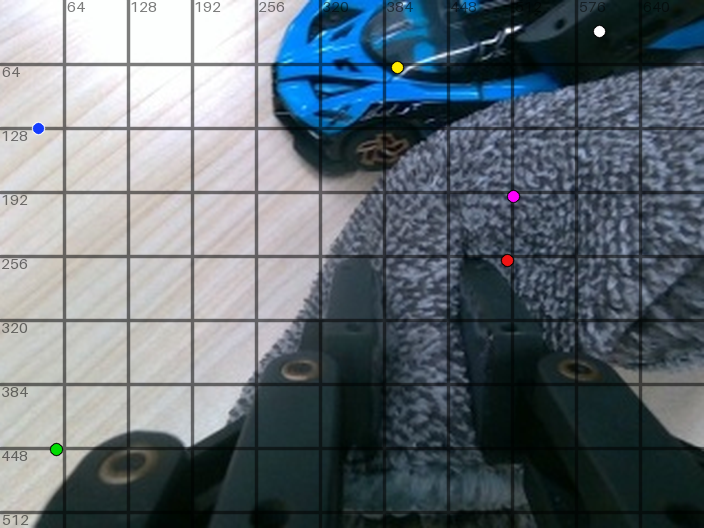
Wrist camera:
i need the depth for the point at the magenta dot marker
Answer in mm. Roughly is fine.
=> 80
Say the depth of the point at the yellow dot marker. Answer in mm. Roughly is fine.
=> 145
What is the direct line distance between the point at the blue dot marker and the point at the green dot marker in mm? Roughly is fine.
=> 112
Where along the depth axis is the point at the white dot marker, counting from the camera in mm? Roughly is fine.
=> 119
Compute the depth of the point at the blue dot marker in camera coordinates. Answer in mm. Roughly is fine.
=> 174
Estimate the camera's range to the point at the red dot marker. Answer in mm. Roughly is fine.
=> 82
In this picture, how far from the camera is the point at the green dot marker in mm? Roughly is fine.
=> 133
